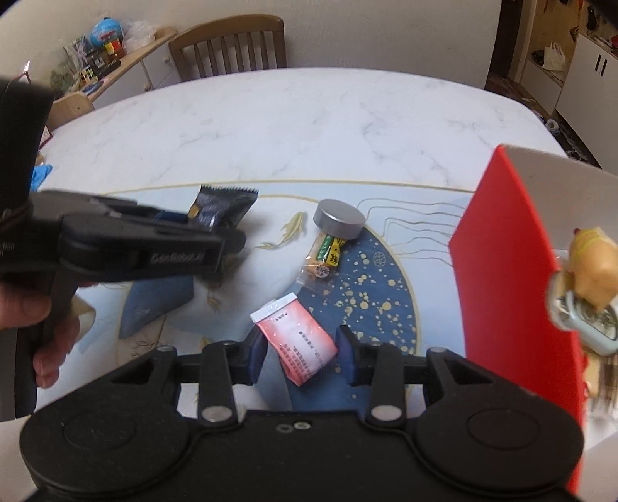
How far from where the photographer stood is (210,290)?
0.749 feet

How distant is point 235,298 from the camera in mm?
223

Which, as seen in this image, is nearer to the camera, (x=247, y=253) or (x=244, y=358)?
(x=244, y=358)

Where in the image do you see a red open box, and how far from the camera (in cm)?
(509, 270), 13.2 cm

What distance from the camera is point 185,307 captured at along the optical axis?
8.76 inches

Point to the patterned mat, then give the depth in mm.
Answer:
(370, 285), 218 mm

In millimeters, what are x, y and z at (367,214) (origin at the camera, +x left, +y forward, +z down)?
(-58, 254, -45)

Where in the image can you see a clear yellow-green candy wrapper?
[324, 258]

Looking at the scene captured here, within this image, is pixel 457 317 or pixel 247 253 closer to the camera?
pixel 457 317

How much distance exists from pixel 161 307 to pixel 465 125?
428 mm

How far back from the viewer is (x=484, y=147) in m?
0.29

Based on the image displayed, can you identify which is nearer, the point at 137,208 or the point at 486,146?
the point at 137,208

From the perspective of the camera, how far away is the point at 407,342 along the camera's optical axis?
0.19 meters

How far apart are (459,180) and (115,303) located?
1.217 feet

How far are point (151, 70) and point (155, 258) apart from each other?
103.4 centimetres

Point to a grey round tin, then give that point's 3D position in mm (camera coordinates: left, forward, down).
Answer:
[340,220], at (-28, 216, -33)

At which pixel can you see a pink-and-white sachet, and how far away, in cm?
(297, 343), 13.1 cm

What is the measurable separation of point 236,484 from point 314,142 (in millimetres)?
329

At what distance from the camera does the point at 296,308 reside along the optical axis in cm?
14.2

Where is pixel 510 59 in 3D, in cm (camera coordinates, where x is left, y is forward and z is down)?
(-207.5, 175.5, -205.3)

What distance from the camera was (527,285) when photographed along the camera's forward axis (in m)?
0.11

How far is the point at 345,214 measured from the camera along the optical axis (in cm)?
22.5
